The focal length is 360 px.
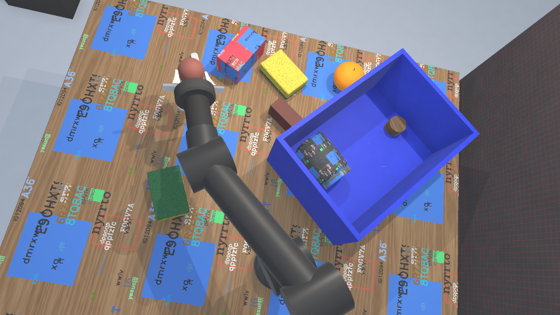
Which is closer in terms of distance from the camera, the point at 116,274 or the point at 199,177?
the point at 199,177

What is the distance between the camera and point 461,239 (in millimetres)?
957

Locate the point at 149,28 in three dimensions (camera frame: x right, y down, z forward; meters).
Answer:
(-0.344, -0.337, 0.944)

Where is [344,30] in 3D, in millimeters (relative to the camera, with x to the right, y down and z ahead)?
(344, -672, 1918)

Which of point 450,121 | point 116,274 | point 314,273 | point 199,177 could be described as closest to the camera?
point 314,273

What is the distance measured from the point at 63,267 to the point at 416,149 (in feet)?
2.883

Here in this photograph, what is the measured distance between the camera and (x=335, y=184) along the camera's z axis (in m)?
0.902

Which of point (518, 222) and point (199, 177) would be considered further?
point (518, 222)

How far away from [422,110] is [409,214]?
10.35 inches

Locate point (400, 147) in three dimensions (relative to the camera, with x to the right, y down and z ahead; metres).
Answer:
(0.318, -0.027, 0.958)

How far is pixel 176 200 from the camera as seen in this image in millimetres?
807

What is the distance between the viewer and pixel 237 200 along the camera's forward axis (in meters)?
0.615

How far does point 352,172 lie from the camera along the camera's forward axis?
91.8 centimetres

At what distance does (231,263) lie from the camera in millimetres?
817

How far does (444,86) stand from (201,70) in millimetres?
692

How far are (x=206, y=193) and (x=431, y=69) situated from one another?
0.725 metres

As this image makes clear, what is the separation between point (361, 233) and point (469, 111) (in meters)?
0.576

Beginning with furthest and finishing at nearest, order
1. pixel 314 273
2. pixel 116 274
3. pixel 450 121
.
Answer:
pixel 450 121 → pixel 116 274 → pixel 314 273

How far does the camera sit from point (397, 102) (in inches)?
37.78

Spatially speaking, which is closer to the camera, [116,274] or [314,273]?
[314,273]

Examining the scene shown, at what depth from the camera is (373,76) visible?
2.752 feet

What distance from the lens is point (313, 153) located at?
83.4cm

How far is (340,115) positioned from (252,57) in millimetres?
273
